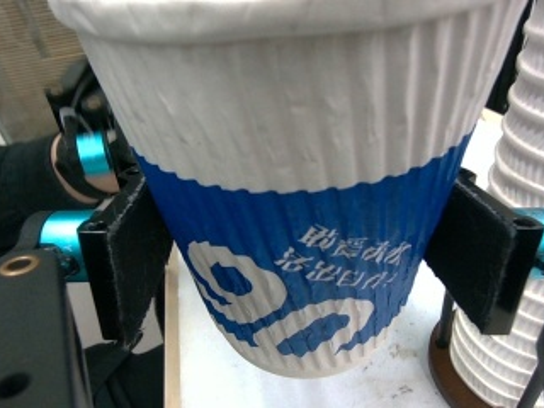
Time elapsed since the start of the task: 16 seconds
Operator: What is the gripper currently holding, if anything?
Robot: A blue and white paper cup
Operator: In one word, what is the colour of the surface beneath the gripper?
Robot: White
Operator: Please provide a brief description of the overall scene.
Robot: A gripper with black pads holds a ribbed paper cup with a blue band and white lettering above a white surface. To the right, a stack of white ribbed cups stands on a round brown base with thin black rods. Parts of the mechanism with bright blue metallic pieces are visible at the sides.
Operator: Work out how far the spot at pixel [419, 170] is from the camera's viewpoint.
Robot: I'd say 6.4 cm.
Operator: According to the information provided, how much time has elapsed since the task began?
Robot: 16 seconds
